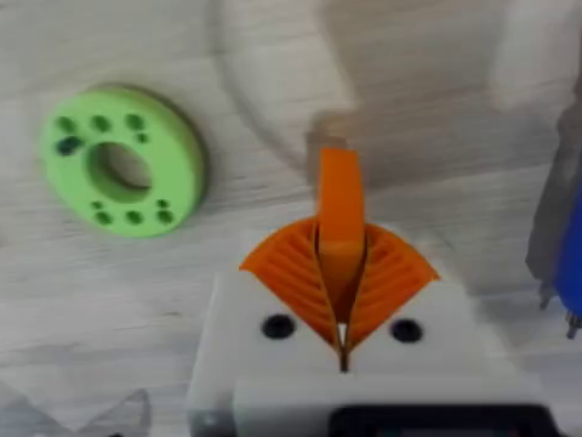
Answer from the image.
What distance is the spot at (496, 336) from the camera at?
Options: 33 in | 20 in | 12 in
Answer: 12 in
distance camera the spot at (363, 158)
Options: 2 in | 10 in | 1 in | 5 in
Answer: 10 in
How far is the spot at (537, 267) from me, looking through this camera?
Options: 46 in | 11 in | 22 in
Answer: 11 in
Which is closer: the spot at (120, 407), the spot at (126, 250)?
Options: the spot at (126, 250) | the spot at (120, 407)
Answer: the spot at (126, 250)
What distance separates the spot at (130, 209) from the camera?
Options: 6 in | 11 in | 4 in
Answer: 11 in
